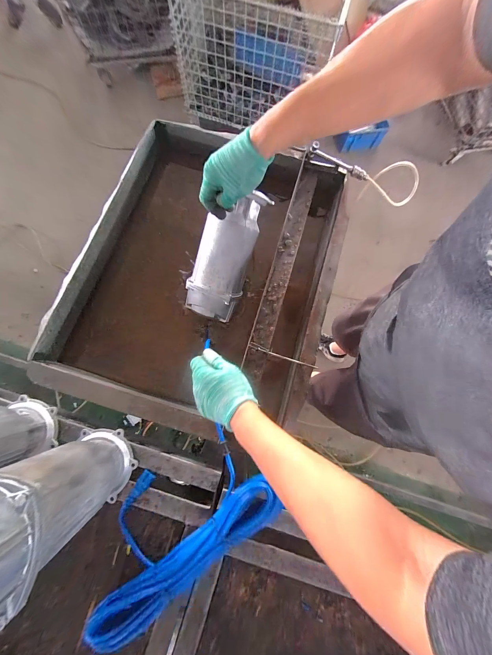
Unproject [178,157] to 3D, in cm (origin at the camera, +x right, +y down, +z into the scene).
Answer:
(-20.9, -52.2, 72.7)

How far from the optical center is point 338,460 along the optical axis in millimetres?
1214

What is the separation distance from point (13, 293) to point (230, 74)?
1695mm

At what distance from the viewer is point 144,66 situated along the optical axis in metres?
1.695

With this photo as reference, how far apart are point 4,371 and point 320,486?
1.379 m

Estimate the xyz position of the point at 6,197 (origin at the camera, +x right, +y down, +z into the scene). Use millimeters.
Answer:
(-1698, -927, 1681)

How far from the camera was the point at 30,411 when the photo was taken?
456mm

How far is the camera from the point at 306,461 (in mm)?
301

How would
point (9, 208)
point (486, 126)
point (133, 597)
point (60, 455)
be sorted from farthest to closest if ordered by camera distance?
point (9, 208), point (486, 126), point (133, 597), point (60, 455)

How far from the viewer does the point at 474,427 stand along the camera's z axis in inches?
7.83

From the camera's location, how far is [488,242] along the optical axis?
0.690ft

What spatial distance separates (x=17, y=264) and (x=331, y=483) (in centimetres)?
190.0

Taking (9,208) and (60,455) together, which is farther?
(9,208)

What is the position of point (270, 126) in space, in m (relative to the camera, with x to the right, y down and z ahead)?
(0.033, -0.266, 0.312)

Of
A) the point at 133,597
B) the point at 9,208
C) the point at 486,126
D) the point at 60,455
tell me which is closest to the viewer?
the point at 60,455

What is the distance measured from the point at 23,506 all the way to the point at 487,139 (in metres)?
2.552

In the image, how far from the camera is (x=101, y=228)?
599 millimetres

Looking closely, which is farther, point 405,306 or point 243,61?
point 243,61

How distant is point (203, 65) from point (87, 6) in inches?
33.21

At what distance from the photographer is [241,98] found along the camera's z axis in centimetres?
142.1

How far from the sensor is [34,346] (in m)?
0.508

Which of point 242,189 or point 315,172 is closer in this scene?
point 242,189

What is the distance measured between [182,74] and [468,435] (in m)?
2.063
